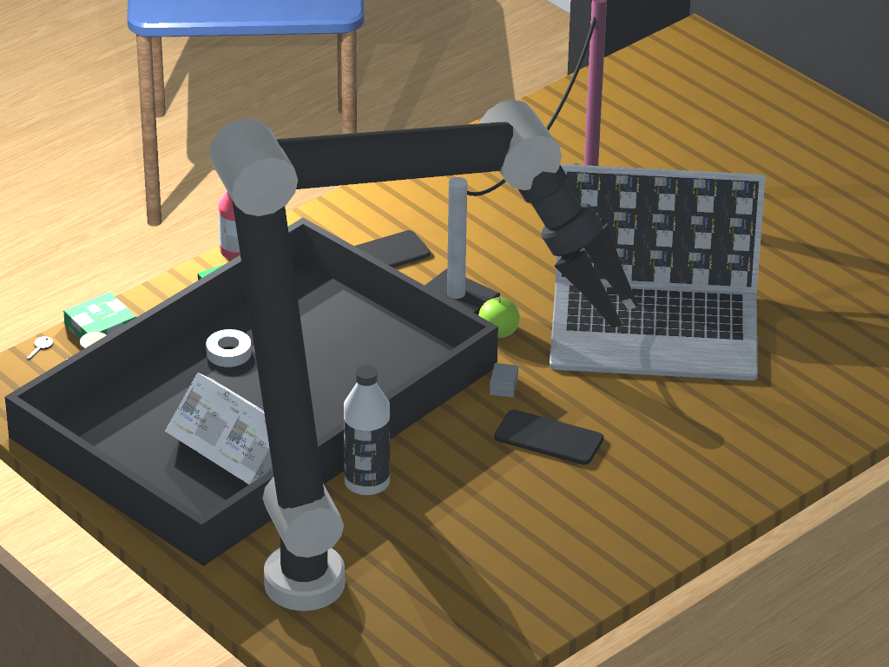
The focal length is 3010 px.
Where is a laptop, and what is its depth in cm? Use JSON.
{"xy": [670, 275], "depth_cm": 457.1}
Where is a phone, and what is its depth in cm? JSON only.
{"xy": [549, 437], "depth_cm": 430.1}
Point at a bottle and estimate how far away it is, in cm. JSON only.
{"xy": [366, 435], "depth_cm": 414.3}
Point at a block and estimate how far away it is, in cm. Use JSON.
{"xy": [503, 379], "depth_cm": 437.6}
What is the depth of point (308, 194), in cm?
592.0
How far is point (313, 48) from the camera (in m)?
6.346
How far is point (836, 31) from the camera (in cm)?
497.5
